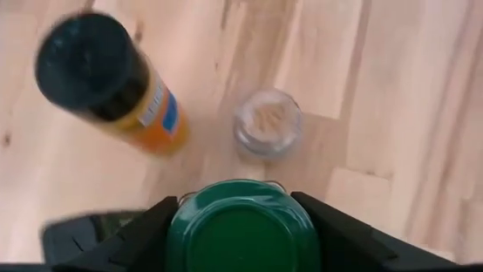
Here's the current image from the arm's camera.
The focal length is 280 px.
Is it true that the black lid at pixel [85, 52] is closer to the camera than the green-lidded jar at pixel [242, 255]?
no
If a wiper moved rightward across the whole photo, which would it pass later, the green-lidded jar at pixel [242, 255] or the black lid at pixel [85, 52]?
the green-lidded jar
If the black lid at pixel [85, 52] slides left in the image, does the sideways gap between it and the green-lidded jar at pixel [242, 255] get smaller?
no
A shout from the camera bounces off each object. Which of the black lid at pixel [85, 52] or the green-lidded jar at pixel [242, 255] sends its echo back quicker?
the green-lidded jar
